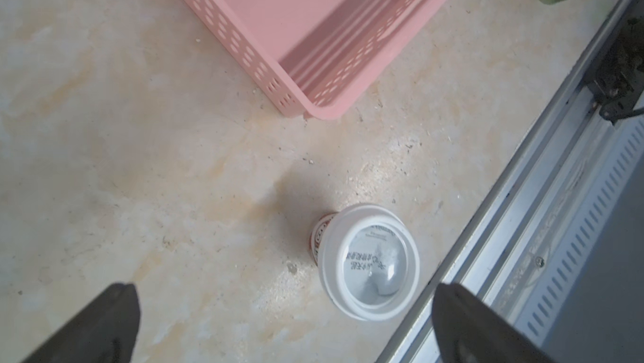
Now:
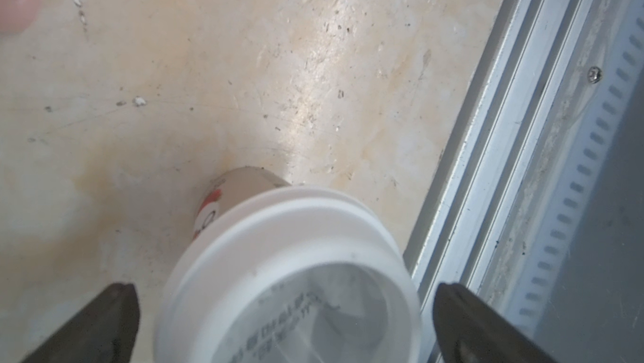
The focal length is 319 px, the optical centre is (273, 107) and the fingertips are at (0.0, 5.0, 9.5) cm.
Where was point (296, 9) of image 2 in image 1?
[385, 154]
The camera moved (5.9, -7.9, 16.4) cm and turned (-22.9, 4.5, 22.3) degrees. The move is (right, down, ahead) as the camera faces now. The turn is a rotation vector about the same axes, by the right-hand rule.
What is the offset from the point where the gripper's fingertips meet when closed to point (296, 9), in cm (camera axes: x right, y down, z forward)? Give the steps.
Same point in image 1: (385, 154)
Lens distortion: small
Corrected for the turn = (385, 154) rotated by (22.9, -4.5, -22.3) degrees = (347, -15)
Shift in x = 347 - 296 = 51 px
Pixels from centre = 347 - 273 = 74 px
Depth = (focal length × move right - pixels from centre × move ahead) / shift = (319 × 5.9 - 74 × 16.4) / 51 = (1882.1 - 1213.6) / 51 = 668.5 / 51 = 13.1 cm
Right of the camera ≈ 1.0 cm
Down from the camera ≈ -3.8 cm
From the fingertips = (right, down, depth) - fingertips = (1.0, -3.8, 13.1) - (0.0, 5.0, 9.5) = (1.0, -8.8, 3.6) cm
Would closing now pinch that exact spot? no
